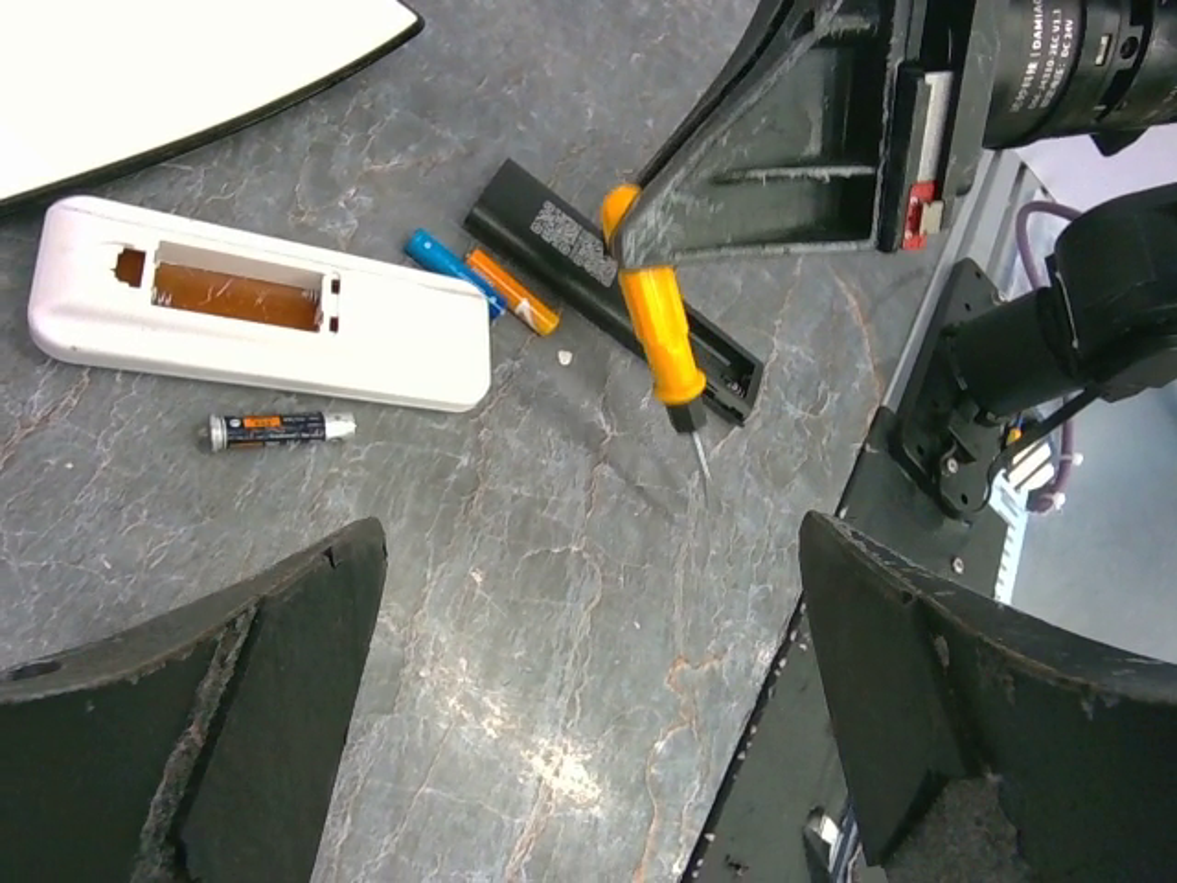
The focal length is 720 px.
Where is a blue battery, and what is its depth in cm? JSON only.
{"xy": [445, 254], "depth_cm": 26.8}
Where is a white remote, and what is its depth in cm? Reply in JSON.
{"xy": [370, 339], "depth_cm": 22.9}
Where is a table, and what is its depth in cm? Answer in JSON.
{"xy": [554, 609], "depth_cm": 25.7}
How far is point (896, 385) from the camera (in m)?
0.41
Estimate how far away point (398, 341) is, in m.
0.23
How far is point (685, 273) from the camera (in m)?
0.35
